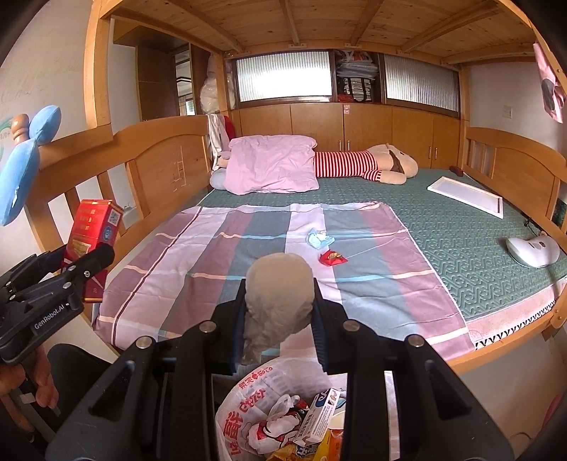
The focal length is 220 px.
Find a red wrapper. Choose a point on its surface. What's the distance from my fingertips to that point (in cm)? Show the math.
Where the fingertips would meet: at (282, 290), depth ≈ 12.9 cm
Red wrapper: at (332, 257), depth ≈ 57.4 cm
Ahead = object depth - fingertip depth = 57.4 - 12.9 = 44.5 cm
Right of the fingertips ≈ 13.8 cm
Down from the fingertips ≈ 3.8 cm
Straight-line distance = sqrt(ahead^2 + right^2 + down^2) = sqrt(44.5^2 + 13.8^2 + 3.8^2) = 46.7 cm
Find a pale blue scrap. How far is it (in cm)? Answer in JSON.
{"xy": [319, 238], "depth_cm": 65.7}
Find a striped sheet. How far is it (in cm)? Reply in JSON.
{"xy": [220, 262], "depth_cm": 61.8}
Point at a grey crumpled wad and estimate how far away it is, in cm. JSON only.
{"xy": [278, 291], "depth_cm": 9.8}
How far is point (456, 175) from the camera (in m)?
1.251
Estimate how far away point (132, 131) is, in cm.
59.9
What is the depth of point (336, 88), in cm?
134.8
